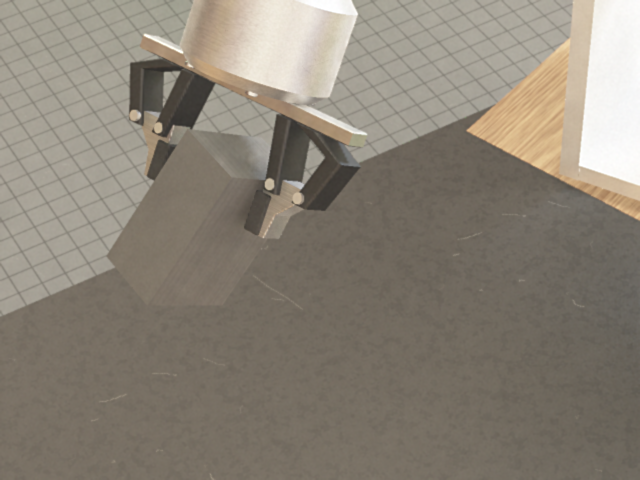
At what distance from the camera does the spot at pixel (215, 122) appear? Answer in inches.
It's roughly 91.1 inches from the lens.
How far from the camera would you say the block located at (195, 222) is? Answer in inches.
Approximately 28.0 inches.
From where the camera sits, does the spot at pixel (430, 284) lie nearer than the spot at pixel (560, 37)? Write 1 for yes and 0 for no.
1
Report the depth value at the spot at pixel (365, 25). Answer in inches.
The camera is 95.9 inches from the spot at pixel (365, 25).
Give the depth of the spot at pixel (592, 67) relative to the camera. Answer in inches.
46.0 inches.
